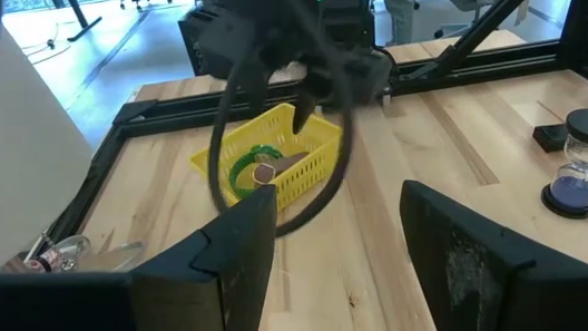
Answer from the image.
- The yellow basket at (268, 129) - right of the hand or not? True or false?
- False.
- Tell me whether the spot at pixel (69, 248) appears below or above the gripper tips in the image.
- Below.
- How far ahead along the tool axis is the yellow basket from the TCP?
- 356 millimetres.
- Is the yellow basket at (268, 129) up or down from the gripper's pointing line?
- Down.
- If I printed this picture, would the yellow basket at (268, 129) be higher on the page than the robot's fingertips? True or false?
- True.
